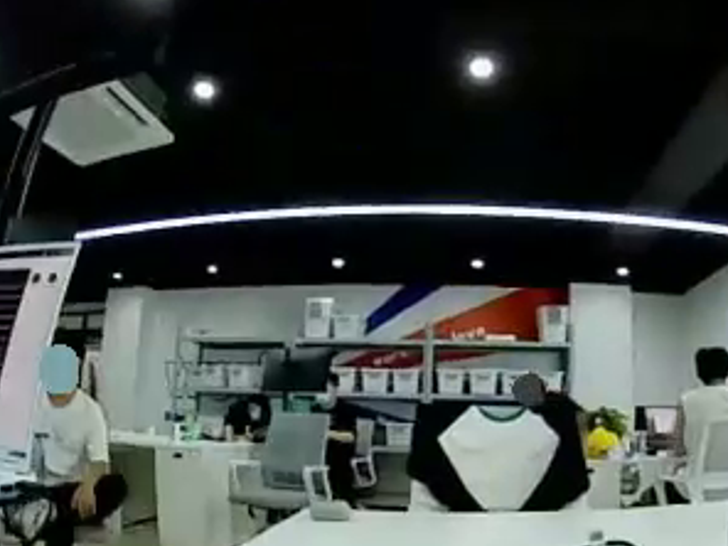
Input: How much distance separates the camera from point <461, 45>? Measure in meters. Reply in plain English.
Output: Looking through the camera, point <461, 45> is about 2.52 m away.
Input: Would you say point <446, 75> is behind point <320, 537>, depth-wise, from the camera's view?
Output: Yes
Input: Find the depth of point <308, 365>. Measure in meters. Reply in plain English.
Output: Looking through the camera, point <308, 365> is about 3.80 m away.
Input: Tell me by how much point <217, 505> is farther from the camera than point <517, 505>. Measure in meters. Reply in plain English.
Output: With point <517, 505> set to zero depth, point <217, 505> sits at 1.85 m.
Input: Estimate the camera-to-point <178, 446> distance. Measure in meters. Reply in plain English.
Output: From where the picture was taken, point <178, 446> is about 3.07 m away.
